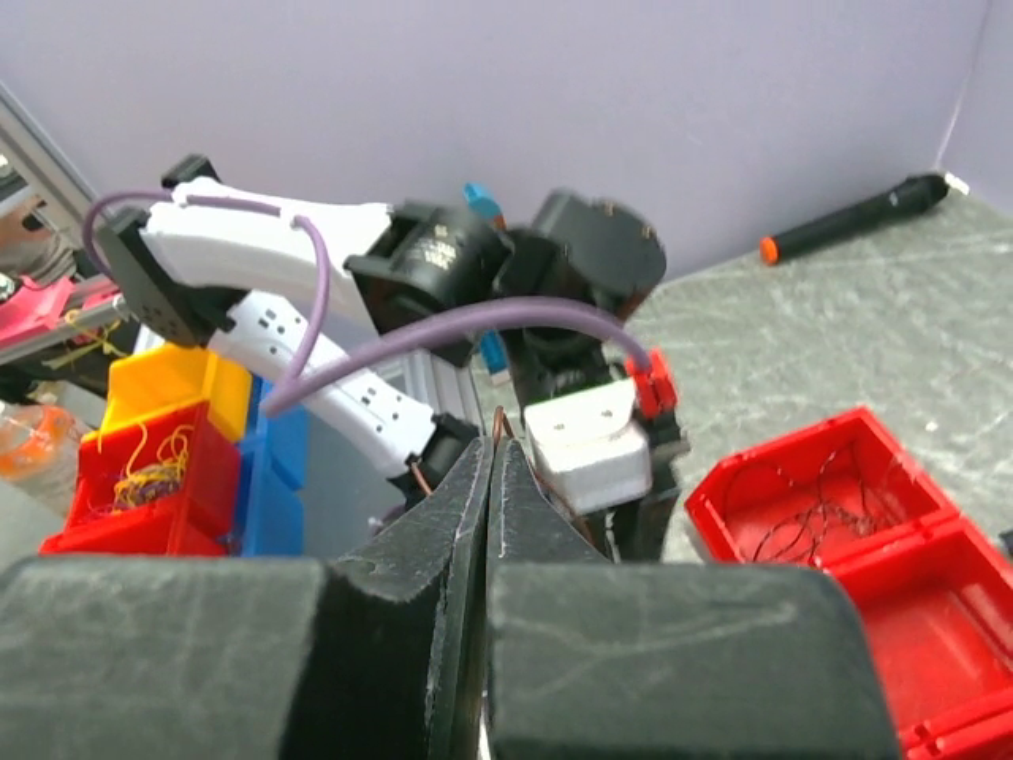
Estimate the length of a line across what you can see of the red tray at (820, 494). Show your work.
True size ≈ 18.3 cm
Edges: (704, 540), (911, 461)
Size in the image = √((911 - 704)² + (540 - 461)²) = 222 px
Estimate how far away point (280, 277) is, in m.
0.392
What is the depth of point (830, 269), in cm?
78.7
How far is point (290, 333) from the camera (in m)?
0.505
